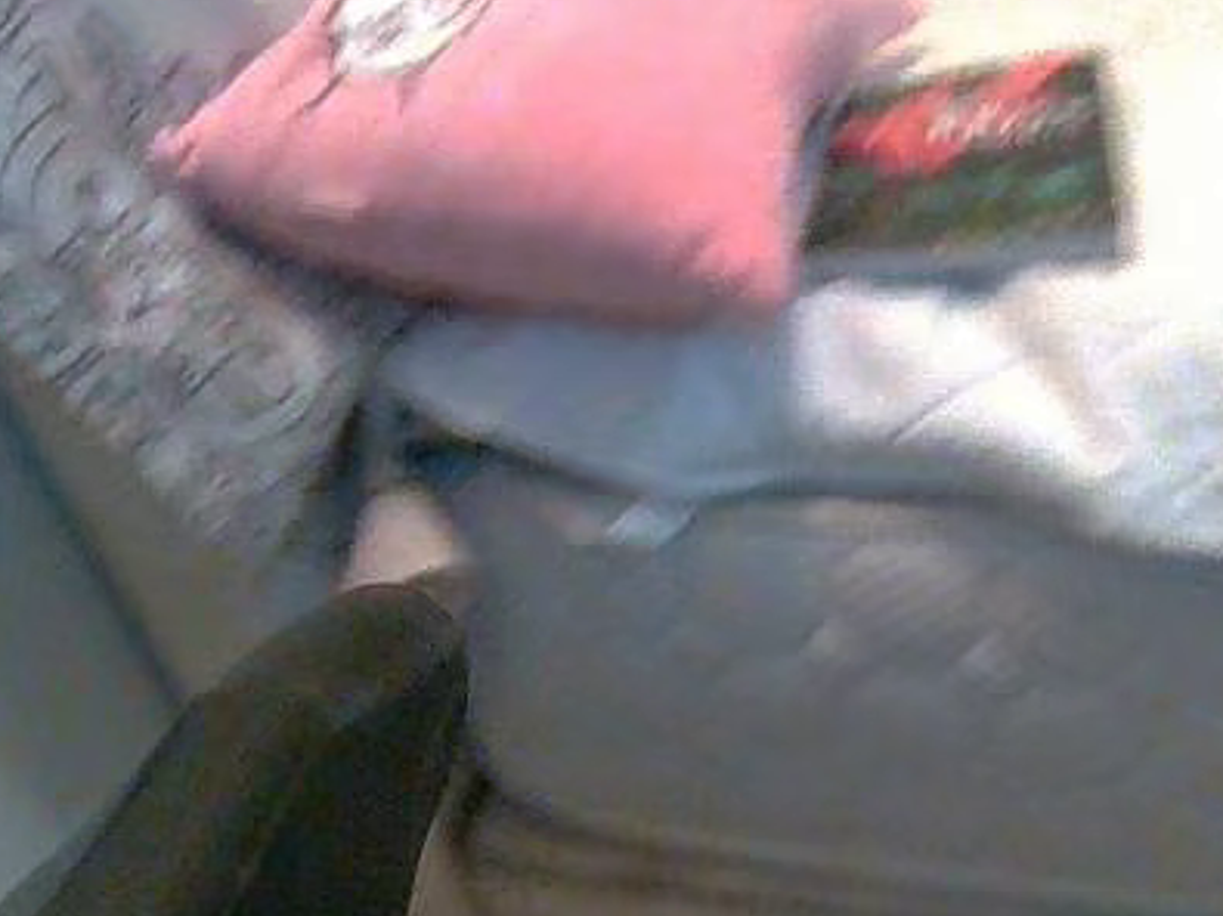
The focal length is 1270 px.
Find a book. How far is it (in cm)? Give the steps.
Position in the image: (973, 156)
Endpoints: (813, 201), (1115, 150)
Apparent span = √((1115 − 813)² + (201 − 150)²) = 306 px
True span ≈ 14.0 cm
Distance = focal length × true span / apparent span = 1270 × 14.0 / 306 = 58.1 cm
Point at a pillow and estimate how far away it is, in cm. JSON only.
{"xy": [568, 97], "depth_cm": 50.5}
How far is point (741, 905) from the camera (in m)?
0.71
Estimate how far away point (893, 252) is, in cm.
54.7
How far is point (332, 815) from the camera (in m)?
0.07
